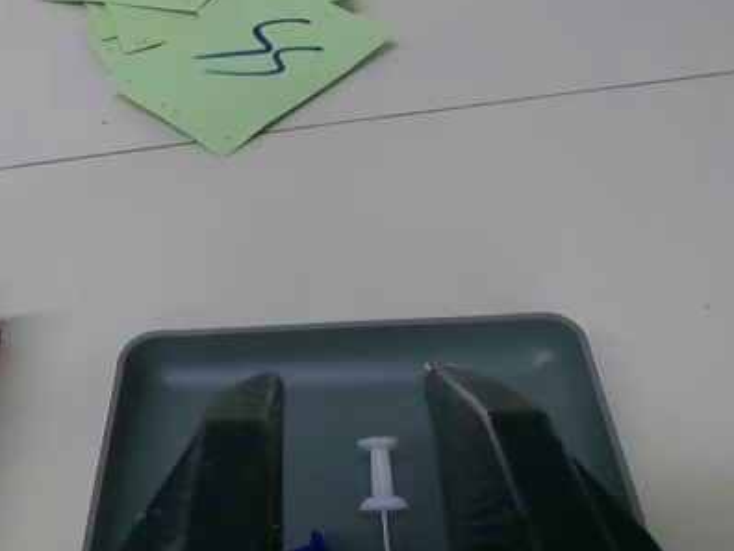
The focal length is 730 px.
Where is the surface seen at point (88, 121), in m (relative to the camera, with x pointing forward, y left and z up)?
(0.236, 0.092, 0.051)

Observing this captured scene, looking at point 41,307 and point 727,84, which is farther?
point 727,84

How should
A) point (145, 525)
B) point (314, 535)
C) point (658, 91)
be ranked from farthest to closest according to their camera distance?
1. point (658, 91)
2. point (314, 535)
3. point (145, 525)

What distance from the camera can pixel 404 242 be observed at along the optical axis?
196 mm

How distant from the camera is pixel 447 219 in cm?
20.2

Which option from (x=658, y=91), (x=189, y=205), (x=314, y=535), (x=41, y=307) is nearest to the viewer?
(x=314, y=535)

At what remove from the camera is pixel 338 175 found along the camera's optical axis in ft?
0.706

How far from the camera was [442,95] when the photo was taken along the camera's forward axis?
0.242m

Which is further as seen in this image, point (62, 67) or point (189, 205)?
point (62, 67)

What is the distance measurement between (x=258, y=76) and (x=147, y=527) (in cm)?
20.2

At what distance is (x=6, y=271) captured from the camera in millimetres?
186

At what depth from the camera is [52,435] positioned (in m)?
0.152

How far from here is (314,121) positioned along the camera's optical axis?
9.15 inches

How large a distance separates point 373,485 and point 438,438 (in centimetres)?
5.0

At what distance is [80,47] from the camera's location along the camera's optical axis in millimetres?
268

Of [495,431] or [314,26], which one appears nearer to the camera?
[495,431]

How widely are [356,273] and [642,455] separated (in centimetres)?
7.8

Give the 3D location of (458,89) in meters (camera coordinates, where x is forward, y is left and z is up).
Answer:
(0.244, -0.029, 0.060)

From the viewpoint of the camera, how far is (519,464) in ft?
0.230

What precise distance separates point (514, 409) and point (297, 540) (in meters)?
0.074

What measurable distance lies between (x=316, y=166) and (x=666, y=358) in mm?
108

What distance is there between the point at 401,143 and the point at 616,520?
170 mm

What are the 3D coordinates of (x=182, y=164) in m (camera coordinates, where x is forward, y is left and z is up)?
(0.220, 0.056, 0.034)
